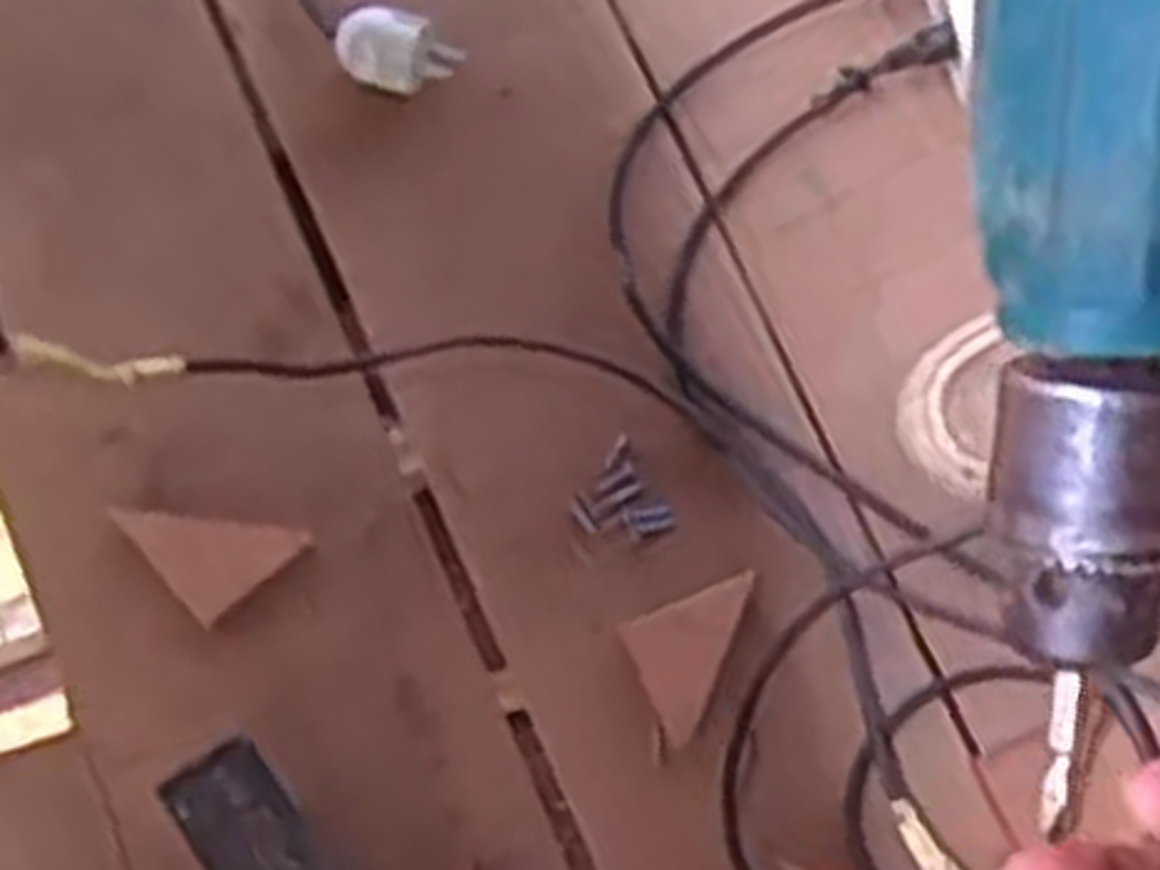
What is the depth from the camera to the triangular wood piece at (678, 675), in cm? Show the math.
Edge pixels: (618, 634), (756, 576)
Physical size across the line of sight ≈ 7.1 cm
Size in the image = √((756 − 618)² + (634 − 576)²) = 150 px
Focal length ≈ 1900 px
Distance = focal length × physical size ÷ size in the image = 1900 × 7.1 ÷ 150 = 89.9 cm
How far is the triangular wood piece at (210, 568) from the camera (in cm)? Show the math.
Edge pixels: (119, 530), (310, 532)
Physical size across the line of sight ≈ 9.1 cm
Size in the image = √((310 − 119)² + (532 − 530)²) = 191 px
Distance = focal length × physical size ÷ size in the image = 1900 × 9.1 ÷ 191 = 90.5 cm
